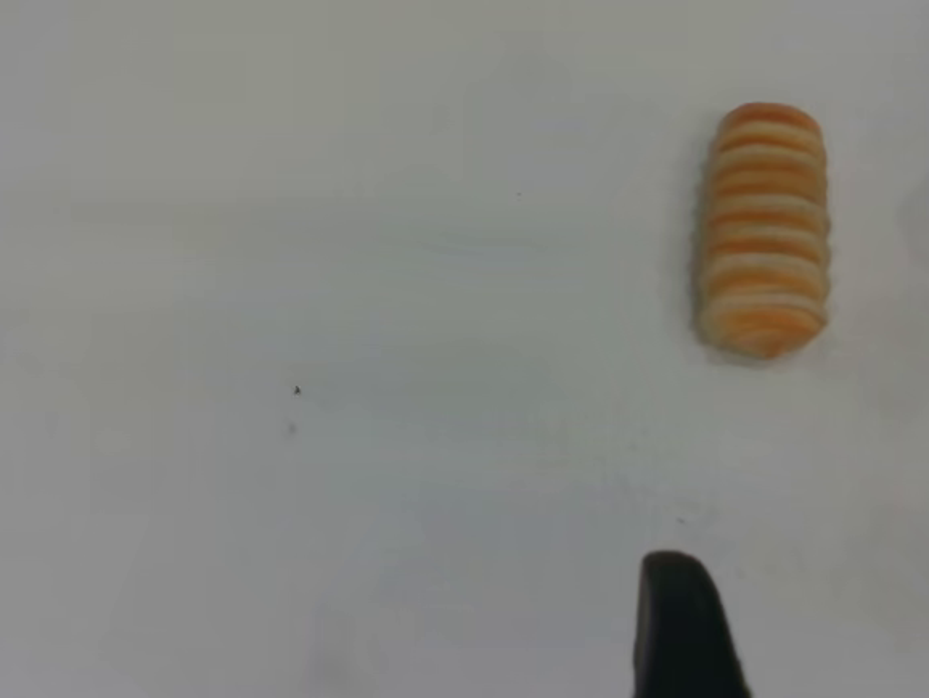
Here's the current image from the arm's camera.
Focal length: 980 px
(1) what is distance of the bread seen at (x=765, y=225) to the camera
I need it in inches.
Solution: Around 19.2 inches
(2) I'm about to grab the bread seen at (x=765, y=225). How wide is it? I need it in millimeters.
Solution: Around 65 millimeters
